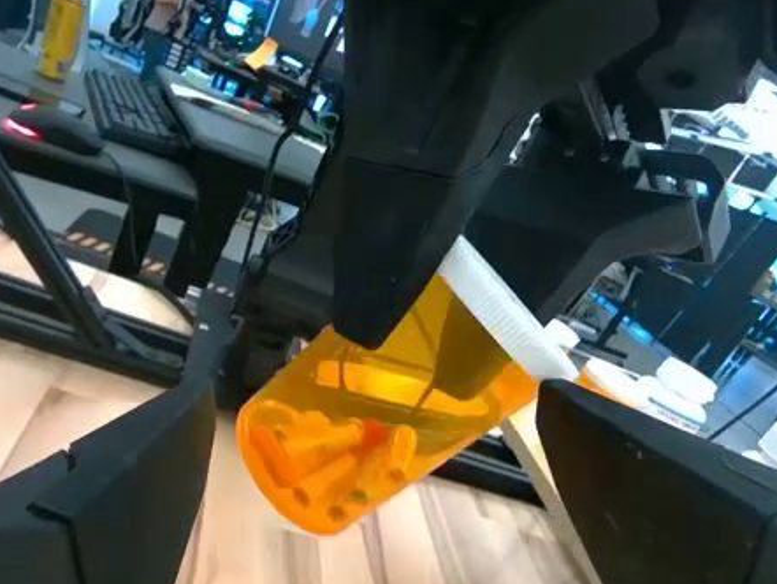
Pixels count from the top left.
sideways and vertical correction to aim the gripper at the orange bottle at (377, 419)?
0.0 inches to the left / 0.6 inches down.
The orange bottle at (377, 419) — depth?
Roughly 5.1 inches.
